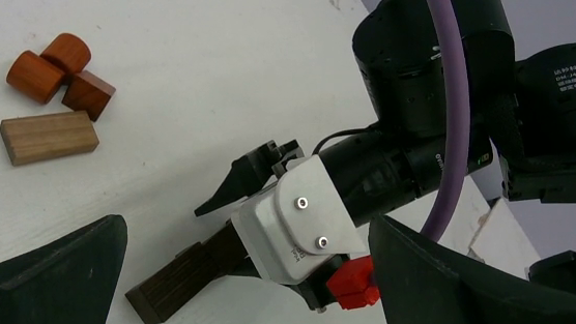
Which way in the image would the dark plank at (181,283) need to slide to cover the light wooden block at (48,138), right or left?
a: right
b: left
b
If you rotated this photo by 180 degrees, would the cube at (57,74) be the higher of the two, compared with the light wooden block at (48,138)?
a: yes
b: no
b
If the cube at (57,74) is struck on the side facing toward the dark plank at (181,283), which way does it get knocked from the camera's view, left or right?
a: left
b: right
a
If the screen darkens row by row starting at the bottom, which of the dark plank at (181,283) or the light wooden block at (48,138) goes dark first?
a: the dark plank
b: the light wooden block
a
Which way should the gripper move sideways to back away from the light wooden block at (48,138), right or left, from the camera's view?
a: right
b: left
a
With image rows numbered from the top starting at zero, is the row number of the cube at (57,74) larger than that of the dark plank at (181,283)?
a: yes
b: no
b
